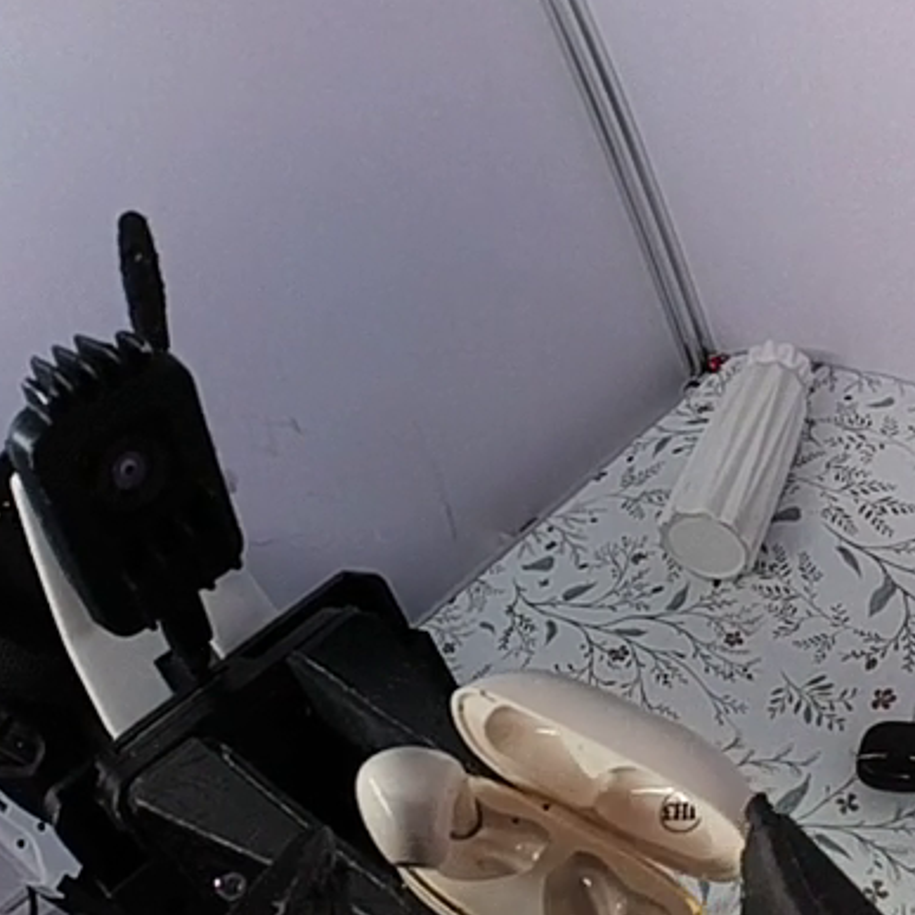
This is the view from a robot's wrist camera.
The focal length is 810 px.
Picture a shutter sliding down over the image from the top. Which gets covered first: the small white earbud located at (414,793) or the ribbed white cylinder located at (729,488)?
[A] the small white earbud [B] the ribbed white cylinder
[B]
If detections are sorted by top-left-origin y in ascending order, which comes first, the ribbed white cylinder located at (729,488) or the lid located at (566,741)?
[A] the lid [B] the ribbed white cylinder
[B]
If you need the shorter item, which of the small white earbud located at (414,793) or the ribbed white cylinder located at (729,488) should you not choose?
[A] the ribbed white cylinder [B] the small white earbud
[A]
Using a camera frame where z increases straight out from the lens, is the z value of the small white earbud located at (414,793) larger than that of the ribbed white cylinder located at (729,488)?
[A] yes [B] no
[B]
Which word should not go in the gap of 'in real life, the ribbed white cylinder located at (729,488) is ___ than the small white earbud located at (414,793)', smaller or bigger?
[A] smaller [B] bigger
[A]
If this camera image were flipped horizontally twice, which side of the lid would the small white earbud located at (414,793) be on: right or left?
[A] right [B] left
[B]
